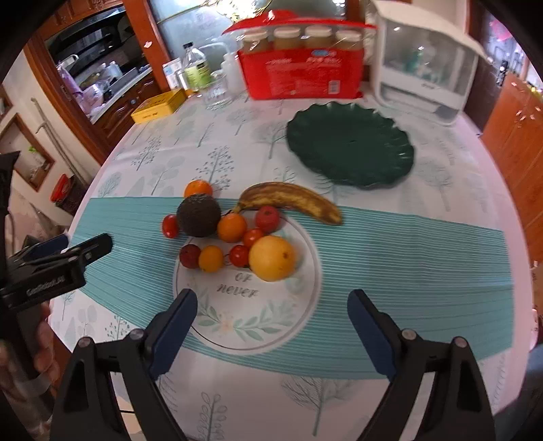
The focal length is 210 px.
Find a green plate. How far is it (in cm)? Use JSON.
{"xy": [345, 143], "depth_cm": 33.6}
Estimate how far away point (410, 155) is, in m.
0.286
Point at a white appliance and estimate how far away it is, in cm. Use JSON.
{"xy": [402, 83], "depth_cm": 30.7}
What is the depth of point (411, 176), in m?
0.295
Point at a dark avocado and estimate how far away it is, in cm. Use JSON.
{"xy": [199, 213], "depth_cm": 25.3}
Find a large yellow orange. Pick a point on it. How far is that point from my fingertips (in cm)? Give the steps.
Where the fingertips would meet: pixel (273, 290), depth ≈ 12.9 cm
Large yellow orange: pixel (272, 257), depth ≈ 22.0 cm
Forward = object depth - fingertip depth = 22.0 - 12.9 = 9.1 cm
Right of the fingertips ≈ -0.1 cm
Down from the fingertips ≈ -1.0 cm
Total distance = √(forward² + right² + down²) = √(9.1² + (-0.1)² + (-1.0)²) = 9.2 cm
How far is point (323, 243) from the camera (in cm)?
26.7
